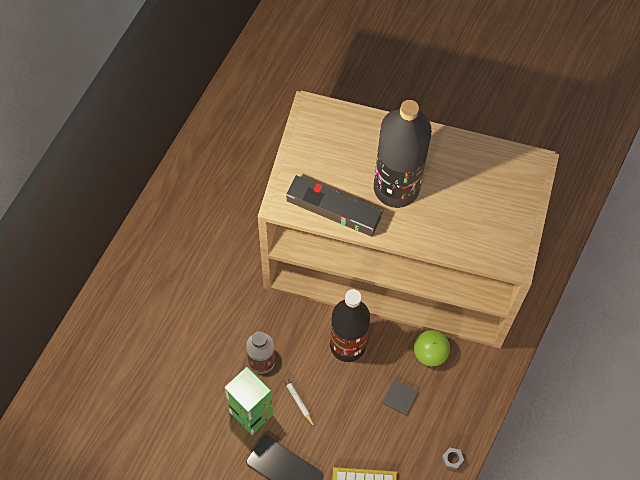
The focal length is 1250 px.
### In this picture, how far from the camera is the bottle at <401, 155> (meters)? Tell me briefly.
Depth: 2.14 metres.

### In this picture, how far from the camera is the surface at <452, 45> (meters)? Tell me briefly.
Depth: 2.93 metres.

### In this picture, how far from the camera is the nut at <457, 454> (meters)? Tell me briefly.
Depth: 2.55 metres.

### In this picture, how far from the camera is the box at <333, 205> (meters)? Tell me briefly.
Depth: 2.31 metres.

### In this picture, how far from the camera is the surface at <625, 339> (meters)? Tell me briefly.
Depth: 3.65 metres.

### In this picture, how far from the camera is the surface at <443, 408> (meters)? Tell me briefly.
Depth: 2.60 metres.

### At what distance from the camera does the surface at <325, 93> appear (meters)? Tell me briefly.
2.88 metres from the camera.

